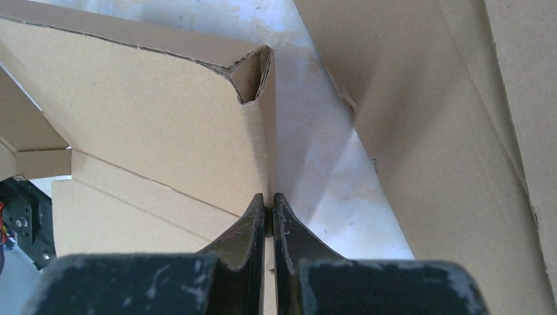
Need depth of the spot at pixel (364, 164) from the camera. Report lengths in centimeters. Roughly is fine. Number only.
16

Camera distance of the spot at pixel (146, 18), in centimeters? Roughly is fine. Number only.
21

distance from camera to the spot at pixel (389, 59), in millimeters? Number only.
144

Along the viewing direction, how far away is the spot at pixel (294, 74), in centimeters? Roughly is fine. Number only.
17

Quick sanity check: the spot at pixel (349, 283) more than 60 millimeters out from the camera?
no

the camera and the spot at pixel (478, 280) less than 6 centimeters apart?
no

